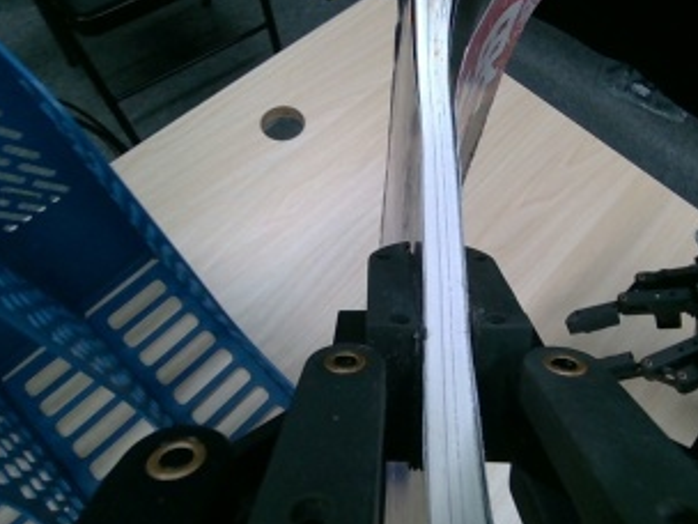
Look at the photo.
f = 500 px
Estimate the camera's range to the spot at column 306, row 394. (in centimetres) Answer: 6.8cm.
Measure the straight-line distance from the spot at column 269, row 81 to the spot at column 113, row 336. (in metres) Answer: 0.331m.
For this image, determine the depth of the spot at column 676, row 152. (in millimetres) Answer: 1252mm.
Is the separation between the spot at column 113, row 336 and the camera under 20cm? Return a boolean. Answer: False
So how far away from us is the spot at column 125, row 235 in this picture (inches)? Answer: 17.5in.
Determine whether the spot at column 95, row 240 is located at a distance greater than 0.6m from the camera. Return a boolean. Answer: False
